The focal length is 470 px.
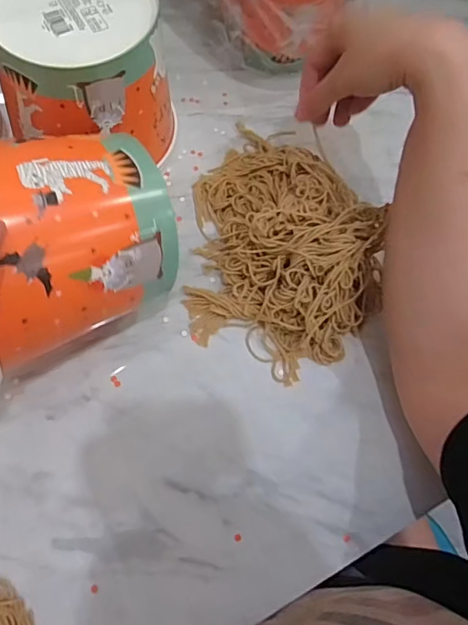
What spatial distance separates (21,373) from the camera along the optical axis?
0.372 meters

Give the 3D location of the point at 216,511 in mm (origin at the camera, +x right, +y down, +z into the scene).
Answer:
(-16, 148, 369)

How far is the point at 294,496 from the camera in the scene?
1.250ft

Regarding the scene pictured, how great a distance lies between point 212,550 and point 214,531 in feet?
0.040

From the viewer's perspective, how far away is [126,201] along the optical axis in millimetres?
289

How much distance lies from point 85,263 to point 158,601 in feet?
0.802

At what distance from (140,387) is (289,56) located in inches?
14.46

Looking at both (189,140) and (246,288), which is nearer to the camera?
(246,288)

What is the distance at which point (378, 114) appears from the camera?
49.9 cm

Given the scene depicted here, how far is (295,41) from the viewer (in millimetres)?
469

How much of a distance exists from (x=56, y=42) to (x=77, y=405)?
0.914 feet

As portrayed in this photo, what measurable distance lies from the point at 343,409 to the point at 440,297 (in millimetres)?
123

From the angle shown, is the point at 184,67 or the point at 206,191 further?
the point at 184,67

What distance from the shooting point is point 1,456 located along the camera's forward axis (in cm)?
35.3

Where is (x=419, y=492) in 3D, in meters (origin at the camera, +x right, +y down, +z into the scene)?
(0.138, 0.135, 0.393)

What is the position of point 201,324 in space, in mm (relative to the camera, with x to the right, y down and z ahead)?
(-31, 9, 409)

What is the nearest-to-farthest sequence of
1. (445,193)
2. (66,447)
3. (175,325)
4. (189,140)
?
(445,193) < (66,447) < (175,325) < (189,140)

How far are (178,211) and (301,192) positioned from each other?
0.386ft

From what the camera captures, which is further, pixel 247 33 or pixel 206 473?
pixel 247 33

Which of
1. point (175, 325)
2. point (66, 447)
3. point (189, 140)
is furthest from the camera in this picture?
point (189, 140)

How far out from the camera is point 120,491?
359 millimetres

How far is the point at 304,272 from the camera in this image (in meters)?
0.387

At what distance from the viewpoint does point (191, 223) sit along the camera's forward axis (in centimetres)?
44.0
